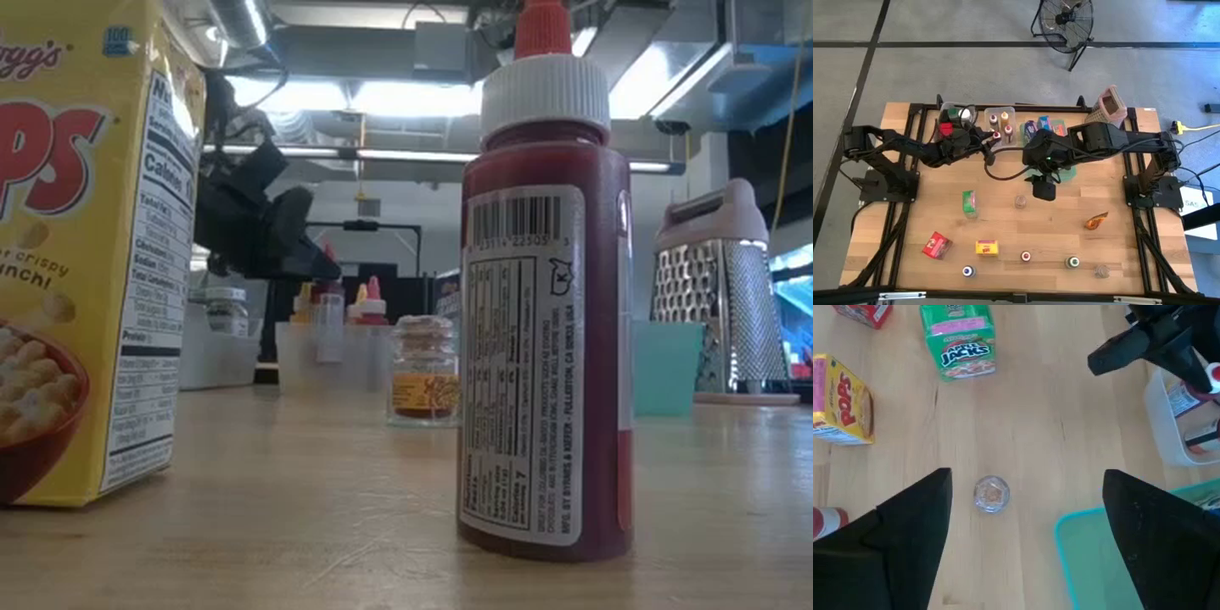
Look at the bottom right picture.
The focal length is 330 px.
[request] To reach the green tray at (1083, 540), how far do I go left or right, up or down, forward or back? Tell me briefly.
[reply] 8.9 cm right, 20.8 cm down and 22.1 cm forward to get there.
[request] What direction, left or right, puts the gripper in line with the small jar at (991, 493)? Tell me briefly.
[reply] I'm going with left.
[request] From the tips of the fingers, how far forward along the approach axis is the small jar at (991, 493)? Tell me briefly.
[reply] Close to 20.6 cm.
